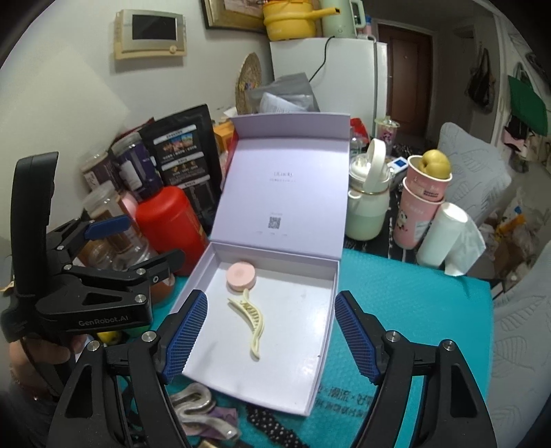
Determine the physical width of the lilac cardboard box at (282, 209). [millimeters]
218 mm
What's the camera depth reading for the green apple at (435, 164) in millimeters?
238 mm
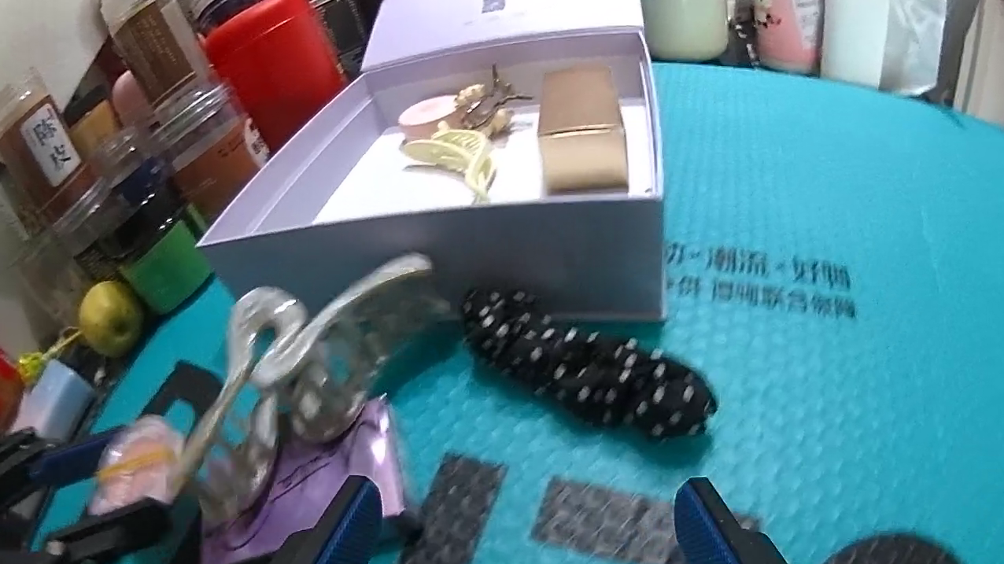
Determine the physical width of the black dotted scrunchie at (606, 380). [millimeters]
26 mm
What's the camera depth reading for the black dotted scrunchie at (606, 380) in millimeters?
151 mm
